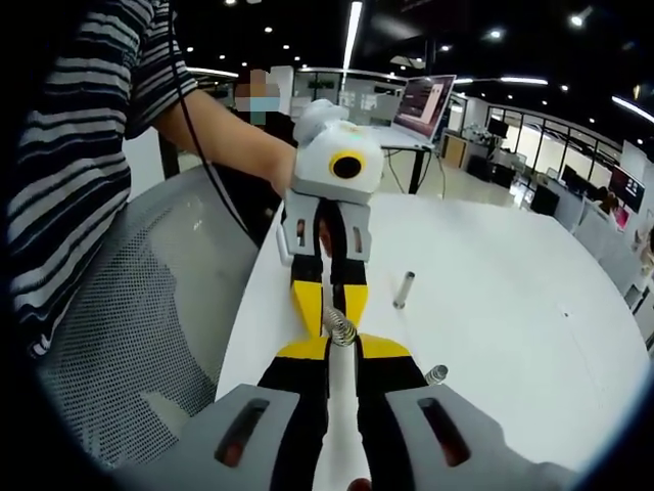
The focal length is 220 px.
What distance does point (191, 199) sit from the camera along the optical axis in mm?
243

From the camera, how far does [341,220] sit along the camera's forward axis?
0.20m

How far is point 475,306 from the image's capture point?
0.27 meters

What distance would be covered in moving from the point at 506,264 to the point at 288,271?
442 mm

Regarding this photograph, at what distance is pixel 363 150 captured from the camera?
6.13 inches

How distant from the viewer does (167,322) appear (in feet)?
0.56

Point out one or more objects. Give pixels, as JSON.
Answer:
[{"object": "mesh chair", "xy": [144, 339]}]

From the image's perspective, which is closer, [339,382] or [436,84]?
[339,382]

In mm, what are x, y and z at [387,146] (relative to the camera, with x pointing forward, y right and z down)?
(548, 145, -265)

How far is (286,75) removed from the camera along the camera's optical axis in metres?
4.18

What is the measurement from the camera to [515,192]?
3.38 metres

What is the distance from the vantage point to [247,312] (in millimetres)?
255

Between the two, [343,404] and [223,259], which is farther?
[223,259]

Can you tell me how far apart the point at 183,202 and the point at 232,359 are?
206 mm

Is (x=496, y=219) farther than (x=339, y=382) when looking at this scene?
Yes

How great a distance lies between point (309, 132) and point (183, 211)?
0.639ft

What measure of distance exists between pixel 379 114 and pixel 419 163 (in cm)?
486.8

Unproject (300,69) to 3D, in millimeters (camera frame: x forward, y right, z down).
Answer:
(4091, -862, -4332)
